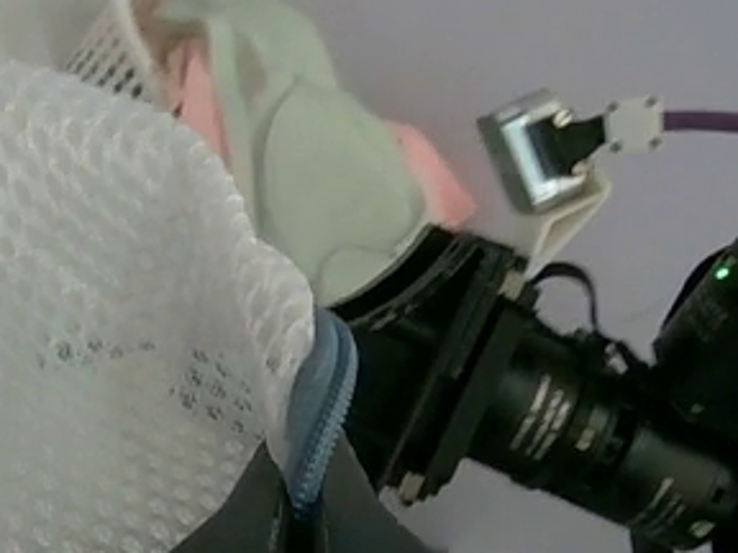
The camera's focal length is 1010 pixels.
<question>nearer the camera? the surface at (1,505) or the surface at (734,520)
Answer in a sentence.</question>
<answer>The surface at (1,505) is closer.</answer>
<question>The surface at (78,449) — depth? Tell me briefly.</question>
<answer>Maybe 16.1 cm.</answer>
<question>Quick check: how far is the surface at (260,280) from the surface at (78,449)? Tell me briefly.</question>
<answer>Close to 4.4 cm.</answer>
